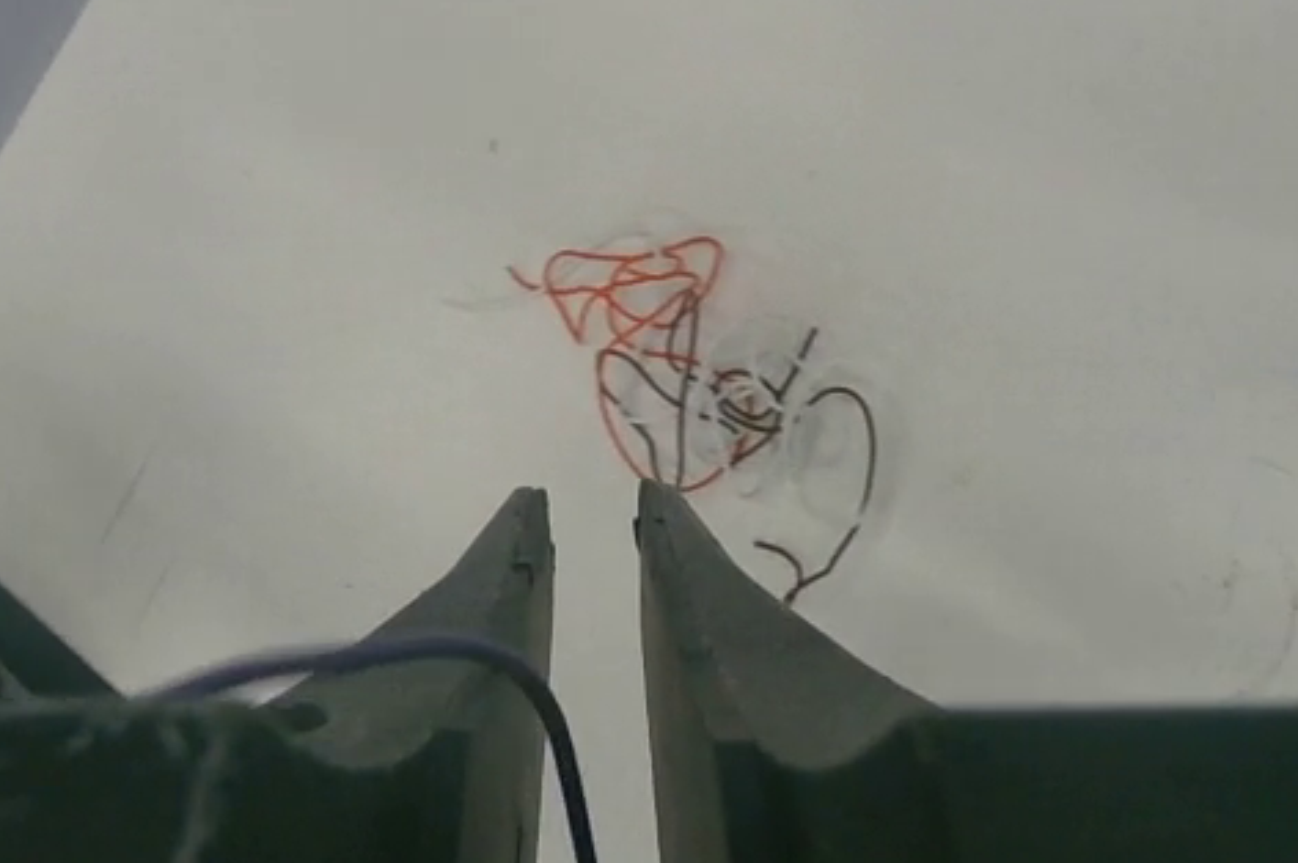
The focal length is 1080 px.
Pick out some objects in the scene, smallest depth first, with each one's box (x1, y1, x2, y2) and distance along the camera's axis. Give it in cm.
black string: [600, 297, 880, 605], 37.4 cm
red string: [509, 234, 767, 492], 39.4 cm

